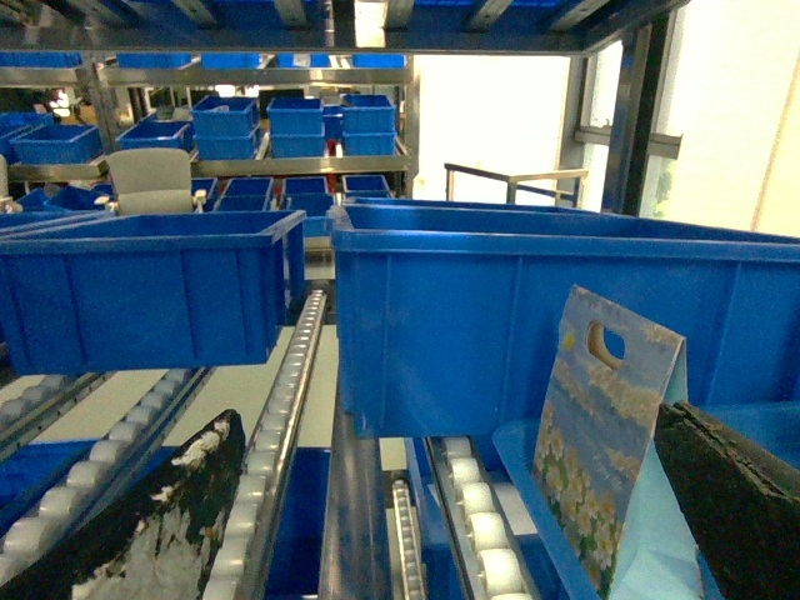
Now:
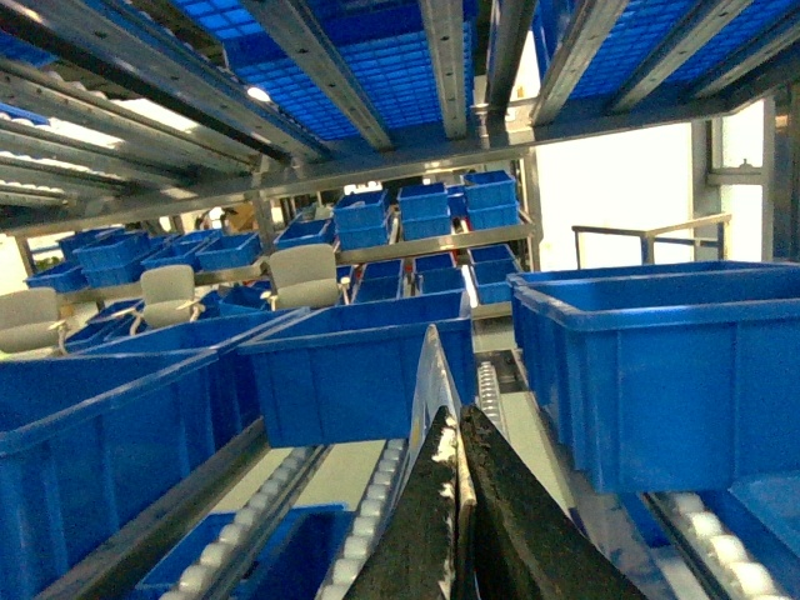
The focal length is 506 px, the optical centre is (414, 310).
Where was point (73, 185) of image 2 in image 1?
out of view
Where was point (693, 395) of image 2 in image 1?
[468, 332]
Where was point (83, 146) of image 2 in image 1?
out of view
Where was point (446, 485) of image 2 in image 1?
on the gripper
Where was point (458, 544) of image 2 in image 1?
on the gripper
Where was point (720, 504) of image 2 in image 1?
[487, 446]
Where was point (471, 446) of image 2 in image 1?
on the gripper
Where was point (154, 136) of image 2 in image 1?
out of view
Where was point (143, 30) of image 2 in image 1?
out of view
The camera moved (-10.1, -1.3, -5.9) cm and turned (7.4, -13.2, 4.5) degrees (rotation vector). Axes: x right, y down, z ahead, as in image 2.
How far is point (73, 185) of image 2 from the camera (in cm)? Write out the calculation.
Match in image 1: out of view, so can't triangulate
Depth ≈ 98.0 cm
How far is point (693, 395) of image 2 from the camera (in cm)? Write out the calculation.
Match in image 1: (468, 332)
Lens distortion: small
Corrected for the turn = (468, 332) rotated by (-7.4, 13.2, -4.5) degrees = (597, 392)
Shift in x = 597 − 693 = -96 px
Pixels from centre = 597 − 414 = 183 px
Depth = (focal length × move right − pixels from centre × move ahead) ÷ shift = (506 × (-10.1) − 183 × (-5.9)) ÷ (-96) = (-5110.6 − (-1079.7)) ÷ (-96) = -4030.9 ÷ (-96) = 42.0 cm
